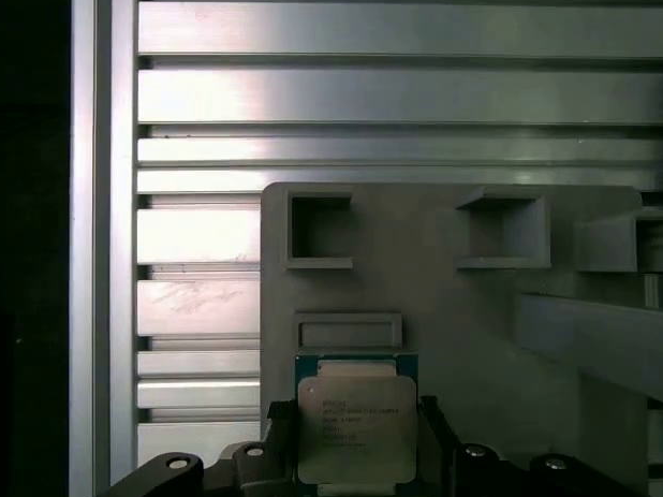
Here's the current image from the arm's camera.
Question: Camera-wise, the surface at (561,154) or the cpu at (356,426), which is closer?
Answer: The cpu at (356,426).

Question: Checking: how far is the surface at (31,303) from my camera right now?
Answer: 104.6 cm.

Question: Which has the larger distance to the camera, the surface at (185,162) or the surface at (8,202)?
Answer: The surface at (8,202).

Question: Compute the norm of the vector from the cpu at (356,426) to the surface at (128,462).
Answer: 15.7 cm.

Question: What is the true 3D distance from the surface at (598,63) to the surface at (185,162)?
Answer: 25.1 cm.

